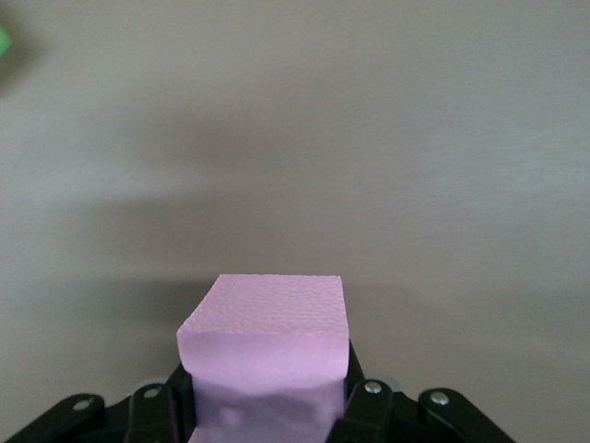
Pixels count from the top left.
<question>Which lies at the greater depth: point 271,419 or point 556,362? Return JSON.</question>
<answer>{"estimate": "point 556,362"}</answer>
<question>what's the real distance point 55,83 to the pink cube near 263,356
I need it in inches. No need to be exact. Return JSON.</question>
<answer>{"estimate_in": 12}</answer>
<question>How far does the camera sit from the pink cube near 263,356? I need it in inches. No need to be exact. Return JSON.</question>
<answer>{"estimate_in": 5}</answer>
<question>What's the distance between point 556,362 and point 271,419? I need it in inches. No need to be exact. Return JSON.</question>
<answer>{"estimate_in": 8}</answer>
